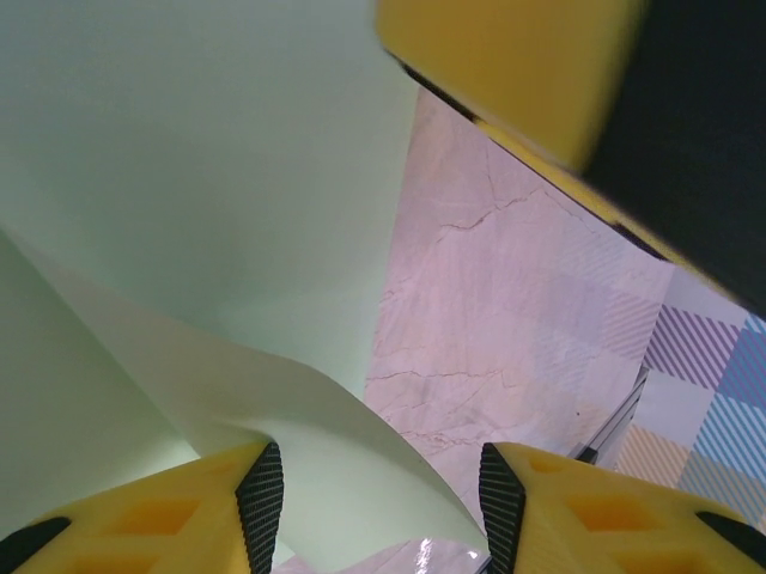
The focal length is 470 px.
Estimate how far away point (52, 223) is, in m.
0.07
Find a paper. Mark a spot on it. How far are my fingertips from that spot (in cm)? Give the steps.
Where the fingertips would meet: at (380, 466), depth ≈ 9.3 cm
Paper: at (336, 465), depth ≈ 12.3 cm
Forward = object depth − fingertip depth = 12.3 − 9.3 = 3.0 cm
Right of the fingertips ≈ -1.1 cm
Down from the fingertips ≈ 1.1 cm
Total distance = √(forward² + right² + down²) = √(3.0² + (-1.1)² + 1.1²) = 3.4 cm
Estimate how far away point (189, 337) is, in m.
0.09
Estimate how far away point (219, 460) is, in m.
0.08
